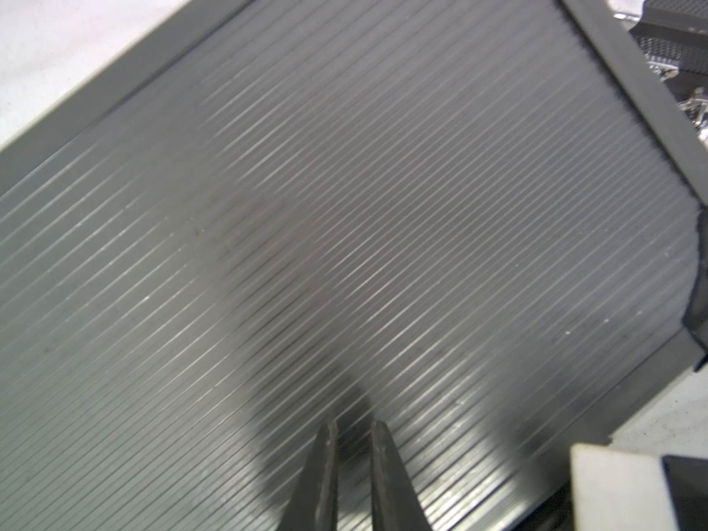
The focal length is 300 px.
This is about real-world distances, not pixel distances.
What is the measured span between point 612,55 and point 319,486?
162 millimetres

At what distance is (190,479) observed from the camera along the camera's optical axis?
10.5 centimetres

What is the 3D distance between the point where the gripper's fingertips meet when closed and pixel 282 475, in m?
0.035

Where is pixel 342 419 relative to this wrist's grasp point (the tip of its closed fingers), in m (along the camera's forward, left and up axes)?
(0.015, -0.001, -0.003)

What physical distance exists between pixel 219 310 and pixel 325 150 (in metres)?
0.067

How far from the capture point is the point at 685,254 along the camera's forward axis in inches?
4.46

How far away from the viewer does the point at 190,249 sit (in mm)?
105

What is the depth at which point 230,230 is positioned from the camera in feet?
0.349

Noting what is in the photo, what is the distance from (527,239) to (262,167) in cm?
9.9

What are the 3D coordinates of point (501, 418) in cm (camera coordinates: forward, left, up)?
(11.2, -5.4, -5.3)

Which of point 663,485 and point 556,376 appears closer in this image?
point 663,485

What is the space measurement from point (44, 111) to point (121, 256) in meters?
0.059

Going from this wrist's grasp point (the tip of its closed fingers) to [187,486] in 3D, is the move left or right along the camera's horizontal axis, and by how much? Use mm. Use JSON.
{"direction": "left", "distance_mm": 56}

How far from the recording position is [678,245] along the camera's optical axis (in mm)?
113

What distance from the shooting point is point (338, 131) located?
10.9cm

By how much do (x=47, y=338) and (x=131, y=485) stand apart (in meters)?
0.058

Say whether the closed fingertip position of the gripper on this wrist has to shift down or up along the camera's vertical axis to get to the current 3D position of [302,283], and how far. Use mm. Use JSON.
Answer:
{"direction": "up", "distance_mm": 44}

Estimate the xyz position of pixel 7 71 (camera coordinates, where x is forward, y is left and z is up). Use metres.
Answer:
(0.105, 0.132, 0.069)

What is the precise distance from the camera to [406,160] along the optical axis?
0.110m

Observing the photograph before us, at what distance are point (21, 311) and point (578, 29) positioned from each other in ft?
0.735

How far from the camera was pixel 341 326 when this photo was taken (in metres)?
0.110

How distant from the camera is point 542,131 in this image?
11.2 centimetres

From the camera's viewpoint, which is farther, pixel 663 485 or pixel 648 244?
pixel 648 244

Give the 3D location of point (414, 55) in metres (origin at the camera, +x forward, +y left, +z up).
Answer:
(0.110, -0.022, 0.072)
